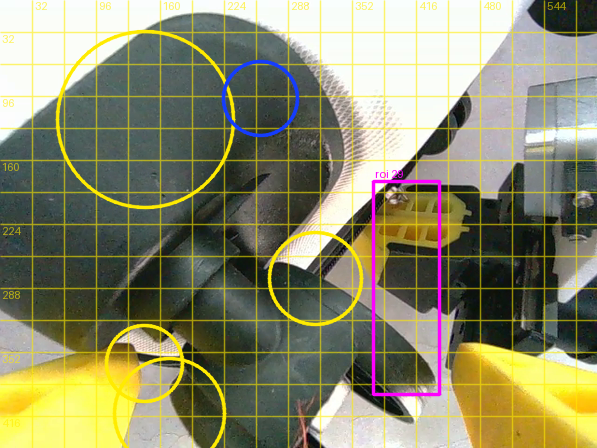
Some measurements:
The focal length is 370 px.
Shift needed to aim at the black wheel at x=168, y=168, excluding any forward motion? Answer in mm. 23 millimeters to the left; 53 millimeters up.
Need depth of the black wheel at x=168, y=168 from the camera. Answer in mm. 64 millimeters.
